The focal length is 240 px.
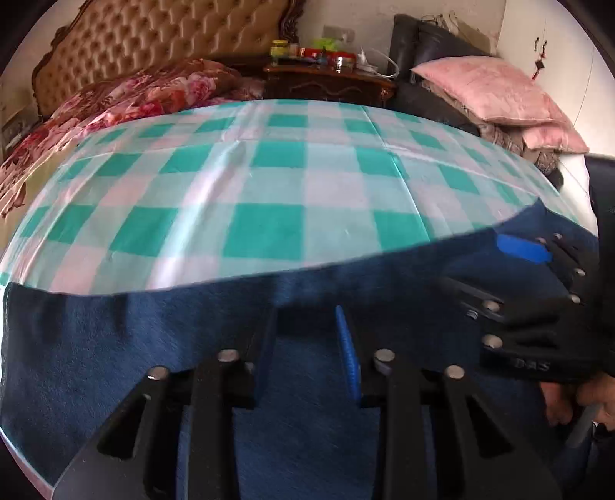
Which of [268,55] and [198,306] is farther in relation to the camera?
[268,55]

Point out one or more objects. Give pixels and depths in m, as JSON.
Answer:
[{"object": "folded dark-blue denim pants", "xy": [153, 346], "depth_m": 0.105}]

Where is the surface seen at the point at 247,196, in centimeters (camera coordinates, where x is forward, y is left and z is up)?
(19.8, 5.2, 4.8)

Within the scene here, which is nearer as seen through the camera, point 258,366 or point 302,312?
point 258,366

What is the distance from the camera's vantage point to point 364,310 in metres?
0.13

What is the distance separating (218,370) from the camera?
0.219ft

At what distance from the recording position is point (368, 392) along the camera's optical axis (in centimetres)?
6.3

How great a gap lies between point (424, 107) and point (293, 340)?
2.817 feet

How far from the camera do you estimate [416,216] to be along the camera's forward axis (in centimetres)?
19.6

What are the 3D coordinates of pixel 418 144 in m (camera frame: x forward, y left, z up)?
(0.304, -0.169, 0.163)

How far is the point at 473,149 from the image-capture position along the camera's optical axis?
13.57 inches

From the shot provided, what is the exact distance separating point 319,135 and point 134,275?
261 mm

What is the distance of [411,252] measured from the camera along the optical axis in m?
0.15

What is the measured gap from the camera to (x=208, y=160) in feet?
0.77

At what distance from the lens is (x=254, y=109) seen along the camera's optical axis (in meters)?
0.34

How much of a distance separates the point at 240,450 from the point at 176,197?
20.8 cm

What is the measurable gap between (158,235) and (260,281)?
0.10m

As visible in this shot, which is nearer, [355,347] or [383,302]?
[355,347]
